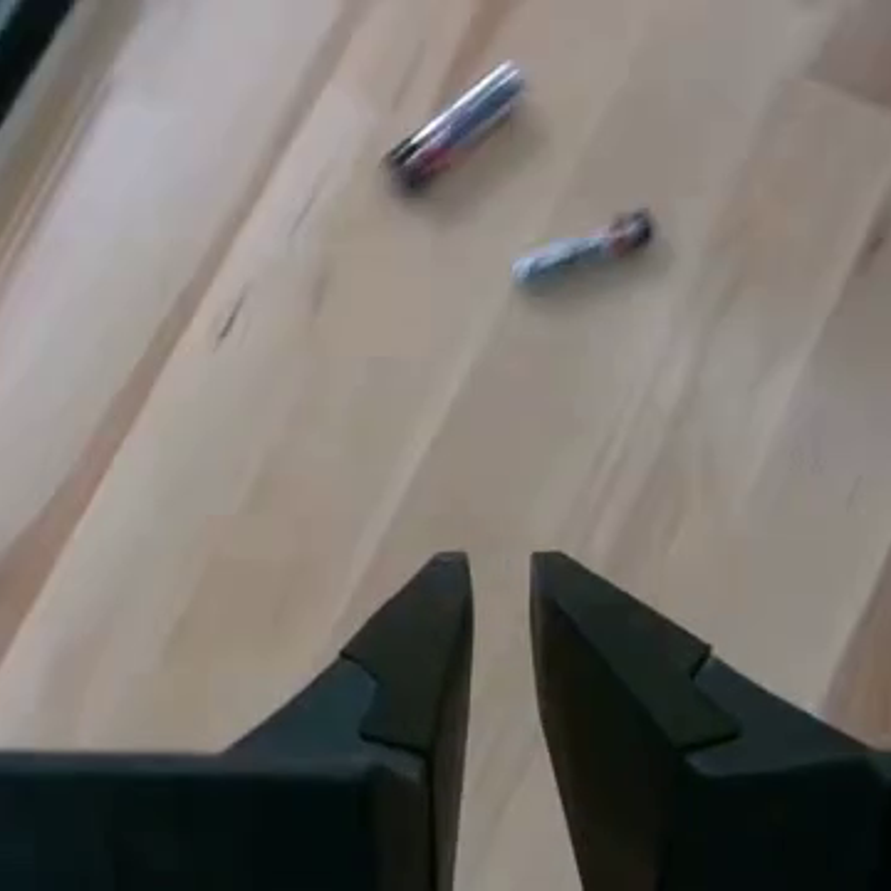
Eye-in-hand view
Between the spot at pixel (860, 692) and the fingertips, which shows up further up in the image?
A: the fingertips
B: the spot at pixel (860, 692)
A
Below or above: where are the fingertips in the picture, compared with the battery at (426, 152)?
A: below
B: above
A
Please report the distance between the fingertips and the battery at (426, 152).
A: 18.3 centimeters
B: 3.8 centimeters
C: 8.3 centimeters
A
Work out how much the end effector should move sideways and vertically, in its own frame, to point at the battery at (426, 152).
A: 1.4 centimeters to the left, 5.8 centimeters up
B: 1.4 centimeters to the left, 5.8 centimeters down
A
